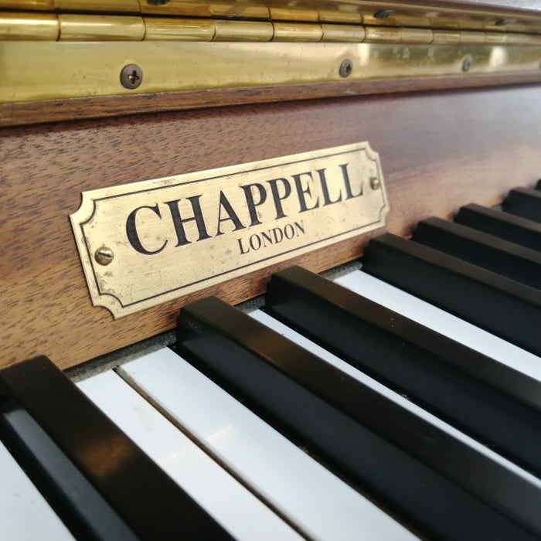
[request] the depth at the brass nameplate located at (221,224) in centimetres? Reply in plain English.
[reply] That's 20.8 cm.
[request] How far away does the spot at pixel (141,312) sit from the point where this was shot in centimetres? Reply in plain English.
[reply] Somewhere near 19.6 cm.
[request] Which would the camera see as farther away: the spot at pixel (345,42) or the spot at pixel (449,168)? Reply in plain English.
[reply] Probably the spot at pixel (449,168).
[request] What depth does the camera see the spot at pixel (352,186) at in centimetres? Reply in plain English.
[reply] The camera is 23.9 cm from the spot at pixel (352,186).
